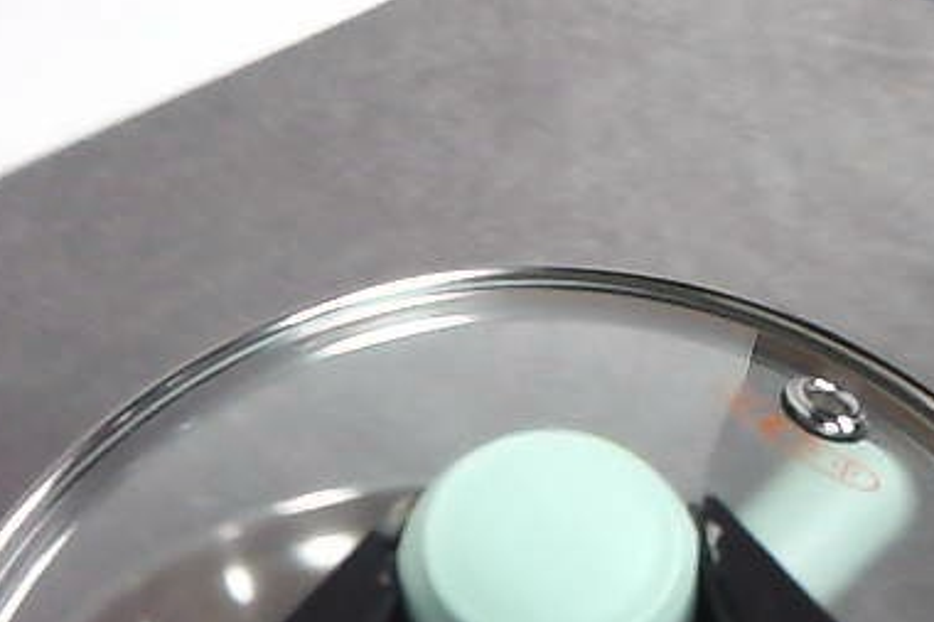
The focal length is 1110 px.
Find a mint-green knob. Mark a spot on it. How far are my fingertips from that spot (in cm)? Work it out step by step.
Where the fingertips would meet: pixel (560, 545), depth ≈ 12.3 cm
Mint-green knob: pixel (546, 559), depth ≈ 10.7 cm
Ahead = object depth − fingertip depth = 10.7 − 12.3 = -1.6 cm
Right of the fingertips ≈ -0.1 cm
Down from the fingertips ≈ -0.3 cm
Total distance = √(ahead² + right² + down²) = √((-1.6)² + (-0.1)² + (-0.3)²) = 1.6 cm
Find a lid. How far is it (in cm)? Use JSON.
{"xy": [202, 510], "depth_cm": 17.3}
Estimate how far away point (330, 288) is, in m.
0.497
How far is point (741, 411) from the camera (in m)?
0.191
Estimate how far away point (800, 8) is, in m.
0.730
